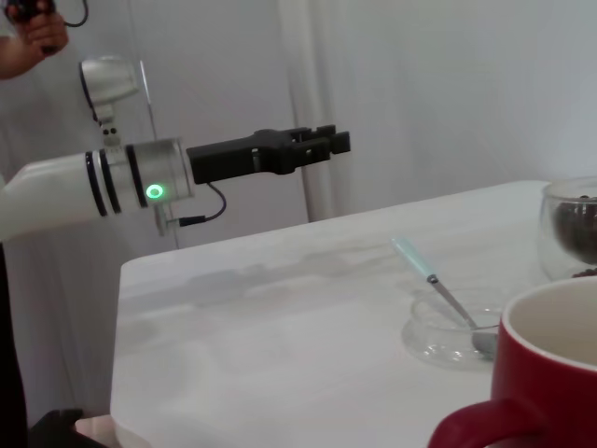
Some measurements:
<question>I need the actual distance from the spot at (581, 146) to the spot at (102, 35), not the on-screen one. (in centimetres) Number only.</question>
<answer>101.4</answer>
<question>I wonder if the spot at (354, 361) is further away from the camera than the spot at (102, 35).</question>
<answer>No</answer>
<question>Nearer to camera: the spot at (53, 377), or the spot at (581, 146)?</question>
<answer>spot at (581, 146)</answer>
<question>For this photo, is the spot at (110, 327) or the spot at (483, 303) closer to the camera?</question>
<answer>spot at (483, 303)</answer>
